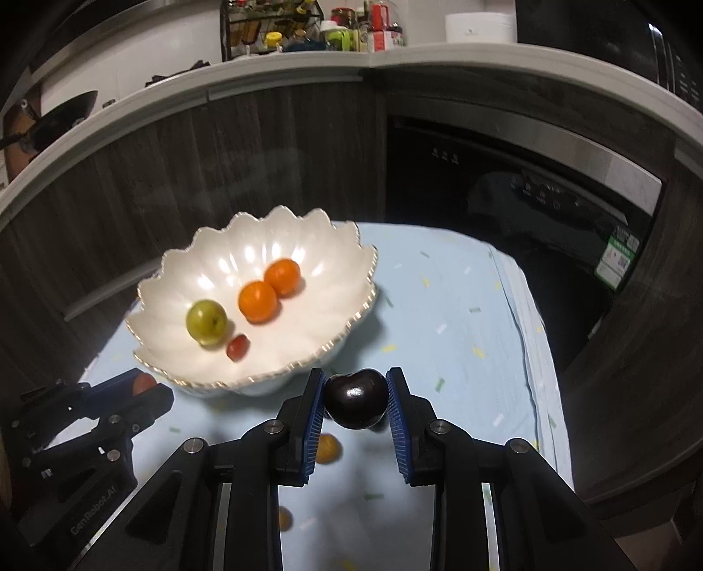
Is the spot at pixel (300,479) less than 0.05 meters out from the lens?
No.
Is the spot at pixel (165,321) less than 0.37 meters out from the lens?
Yes.
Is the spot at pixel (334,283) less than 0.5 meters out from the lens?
Yes.
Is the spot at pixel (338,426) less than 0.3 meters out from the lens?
Yes.
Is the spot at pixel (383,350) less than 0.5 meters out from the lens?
Yes.
